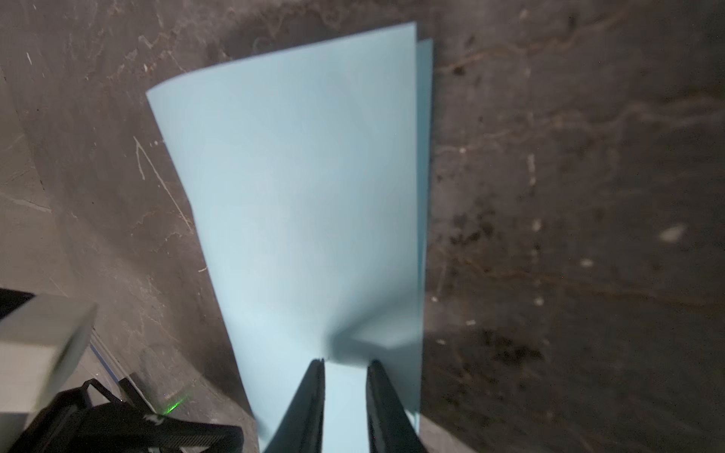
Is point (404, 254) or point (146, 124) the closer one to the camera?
point (404, 254)

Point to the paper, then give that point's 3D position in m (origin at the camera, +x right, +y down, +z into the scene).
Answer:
(306, 196), at (-0.014, -0.010, 0.087)

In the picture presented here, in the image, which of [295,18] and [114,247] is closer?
[295,18]

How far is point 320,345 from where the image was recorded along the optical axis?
107 millimetres

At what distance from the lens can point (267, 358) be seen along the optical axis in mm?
134

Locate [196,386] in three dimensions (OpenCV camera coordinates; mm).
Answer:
(-126, 125, 213)

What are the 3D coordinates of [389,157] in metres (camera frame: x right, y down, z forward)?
(0.011, -0.018, 0.070)

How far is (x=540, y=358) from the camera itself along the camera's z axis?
0.063m

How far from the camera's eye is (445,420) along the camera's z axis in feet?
0.276

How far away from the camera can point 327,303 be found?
98 mm

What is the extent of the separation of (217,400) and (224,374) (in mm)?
40

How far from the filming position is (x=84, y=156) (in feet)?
0.713

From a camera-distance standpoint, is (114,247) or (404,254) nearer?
(404,254)

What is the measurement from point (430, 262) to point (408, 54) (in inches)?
1.99

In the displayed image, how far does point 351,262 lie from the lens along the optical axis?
8.6 centimetres

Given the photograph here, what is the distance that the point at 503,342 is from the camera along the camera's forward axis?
0.067 metres

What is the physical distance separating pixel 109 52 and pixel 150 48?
50 mm

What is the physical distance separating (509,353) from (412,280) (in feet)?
0.099
